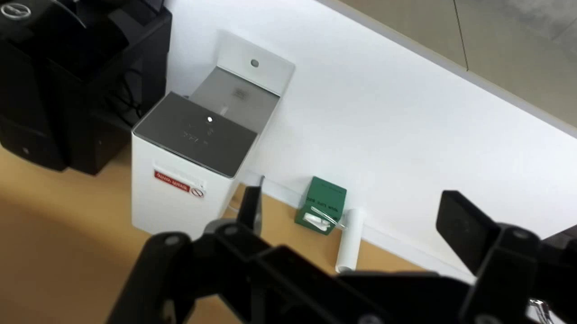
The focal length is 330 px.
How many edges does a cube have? Twelve edges
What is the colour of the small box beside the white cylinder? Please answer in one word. Green
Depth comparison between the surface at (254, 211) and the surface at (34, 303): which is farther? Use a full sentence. Looking at the surface at (254, 211) and the surface at (34, 303), the one further back is the surface at (34, 303).
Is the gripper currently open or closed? It is open.
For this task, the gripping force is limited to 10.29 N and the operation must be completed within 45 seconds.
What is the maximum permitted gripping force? The maximum permitted gripping force is 10.29 N.
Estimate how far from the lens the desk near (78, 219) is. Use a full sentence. From the lens, the desk near (78, 219) is about 860 mm away.
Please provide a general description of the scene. A black gripper extends over a tan surface beside a large white panel. A boxy device with a label on its front stands near a black machine on the left. A small box and a cylindrical object are located close to the centre.
